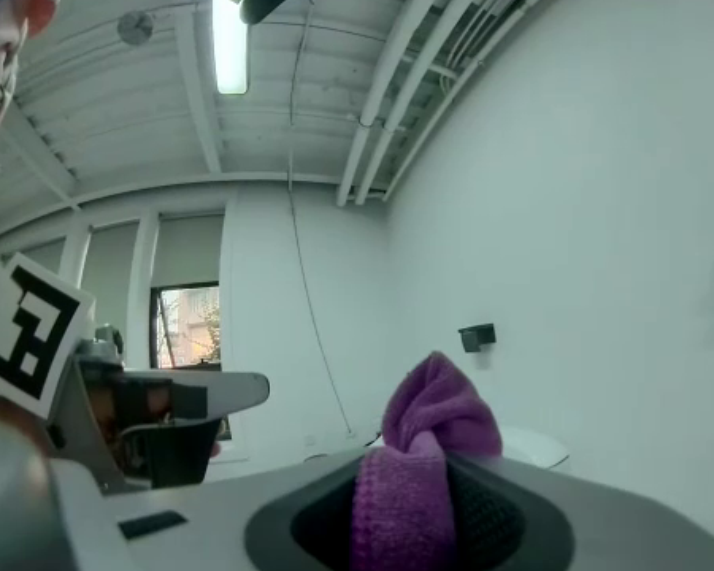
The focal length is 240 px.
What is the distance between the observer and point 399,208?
2.206 meters

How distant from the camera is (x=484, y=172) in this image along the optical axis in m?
1.140

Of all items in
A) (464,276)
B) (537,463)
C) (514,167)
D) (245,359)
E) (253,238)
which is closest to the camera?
(537,463)

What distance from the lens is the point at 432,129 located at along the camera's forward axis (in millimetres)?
1652

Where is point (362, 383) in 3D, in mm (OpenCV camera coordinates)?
(28, 824, 1939)

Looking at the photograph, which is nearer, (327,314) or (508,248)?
(508,248)

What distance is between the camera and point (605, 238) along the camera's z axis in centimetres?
54.3

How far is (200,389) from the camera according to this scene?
0.137 metres

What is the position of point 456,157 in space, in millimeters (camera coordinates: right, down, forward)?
(589, -835, 1386)

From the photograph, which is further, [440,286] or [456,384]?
[440,286]

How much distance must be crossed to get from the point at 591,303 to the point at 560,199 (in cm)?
42.7

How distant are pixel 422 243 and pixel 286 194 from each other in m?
1.448

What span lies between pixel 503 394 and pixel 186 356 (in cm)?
249.2

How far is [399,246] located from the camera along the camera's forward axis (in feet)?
7.155

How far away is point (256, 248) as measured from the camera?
2141 millimetres

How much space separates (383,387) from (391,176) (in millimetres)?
2092

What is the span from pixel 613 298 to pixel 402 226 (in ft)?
5.773

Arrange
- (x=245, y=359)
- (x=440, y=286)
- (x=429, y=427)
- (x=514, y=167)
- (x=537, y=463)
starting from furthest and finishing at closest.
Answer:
(x=245, y=359) → (x=440, y=286) → (x=514, y=167) → (x=537, y=463) → (x=429, y=427)

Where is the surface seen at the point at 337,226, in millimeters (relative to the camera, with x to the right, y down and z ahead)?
(-198, -576, 2372)

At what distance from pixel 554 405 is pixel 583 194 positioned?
83.8 centimetres

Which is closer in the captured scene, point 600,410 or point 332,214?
point 600,410

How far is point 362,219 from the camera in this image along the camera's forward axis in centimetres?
245.4

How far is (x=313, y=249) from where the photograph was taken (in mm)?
2245
